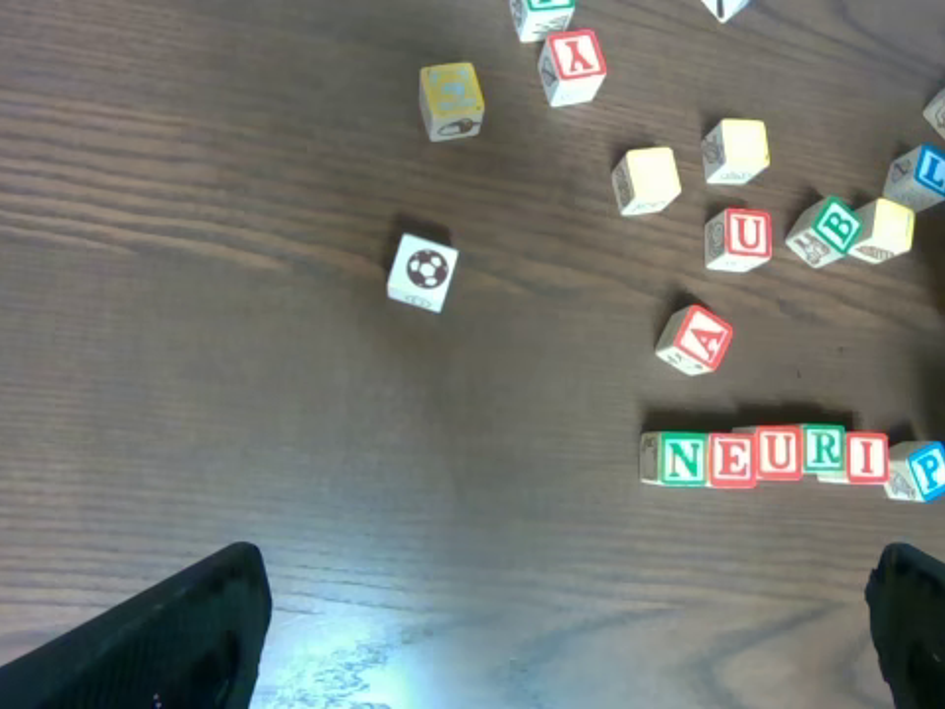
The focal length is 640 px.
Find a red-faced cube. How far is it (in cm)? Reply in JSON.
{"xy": [741, 227], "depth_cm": 38.8}
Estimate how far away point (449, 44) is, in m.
0.389
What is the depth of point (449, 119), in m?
0.356
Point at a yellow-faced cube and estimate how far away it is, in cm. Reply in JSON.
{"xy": [644, 176], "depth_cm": 37.5}
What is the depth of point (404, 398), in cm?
35.3
